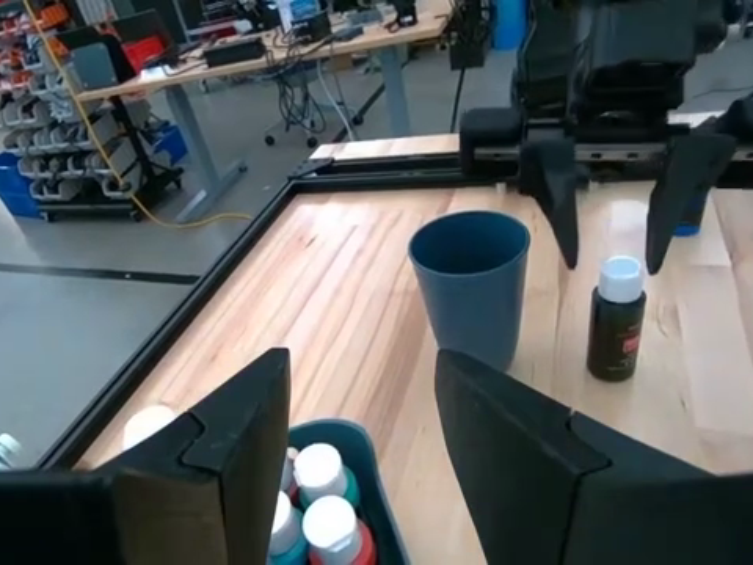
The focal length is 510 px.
- Would a small pan to the right move the dark bottle at (617, 297) closer to the edge of the picture?
- no
- If this photo were printed on thin paper and held up to a light, would the blue cup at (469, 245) look to the left or right of the dark bottle at (617, 297) when seen from the back?
- right
